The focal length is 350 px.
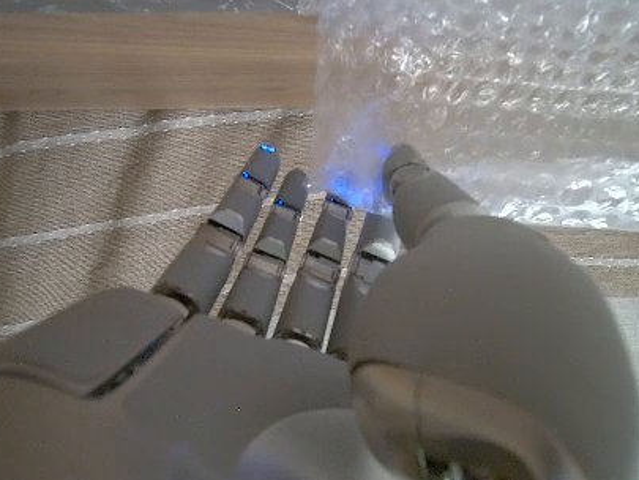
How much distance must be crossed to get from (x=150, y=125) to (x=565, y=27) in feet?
1.524

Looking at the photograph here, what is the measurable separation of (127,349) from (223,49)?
262 mm

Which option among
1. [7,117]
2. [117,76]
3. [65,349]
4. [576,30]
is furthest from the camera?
[7,117]

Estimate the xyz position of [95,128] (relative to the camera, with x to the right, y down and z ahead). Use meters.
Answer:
(-0.289, -0.132, 0.464)

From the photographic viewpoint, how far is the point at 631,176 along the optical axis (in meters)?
0.136

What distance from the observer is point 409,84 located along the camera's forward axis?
5.24 inches

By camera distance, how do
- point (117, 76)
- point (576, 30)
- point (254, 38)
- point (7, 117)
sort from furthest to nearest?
point (7, 117), point (117, 76), point (254, 38), point (576, 30)

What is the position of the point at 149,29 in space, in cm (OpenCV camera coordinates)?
(-11.2, -12.7, 23.8)

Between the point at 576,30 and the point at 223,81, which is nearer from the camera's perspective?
the point at 576,30

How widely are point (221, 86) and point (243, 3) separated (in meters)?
0.170

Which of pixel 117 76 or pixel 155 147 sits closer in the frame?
pixel 117 76

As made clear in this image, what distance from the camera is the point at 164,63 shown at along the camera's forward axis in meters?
0.302

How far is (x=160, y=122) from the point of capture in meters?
0.469

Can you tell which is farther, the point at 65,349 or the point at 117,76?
the point at 117,76

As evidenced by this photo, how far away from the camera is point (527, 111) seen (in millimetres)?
133

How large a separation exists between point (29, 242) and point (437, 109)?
556 millimetres

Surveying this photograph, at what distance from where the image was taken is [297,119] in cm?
48.5

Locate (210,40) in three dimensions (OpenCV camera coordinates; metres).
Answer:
(-0.077, -0.131, 0.257)

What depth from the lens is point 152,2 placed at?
0.677 feet

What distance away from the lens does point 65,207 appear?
0.475 meters

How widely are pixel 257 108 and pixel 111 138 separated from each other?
195mm

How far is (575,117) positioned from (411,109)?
0.062 m

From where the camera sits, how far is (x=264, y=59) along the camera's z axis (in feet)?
0.969
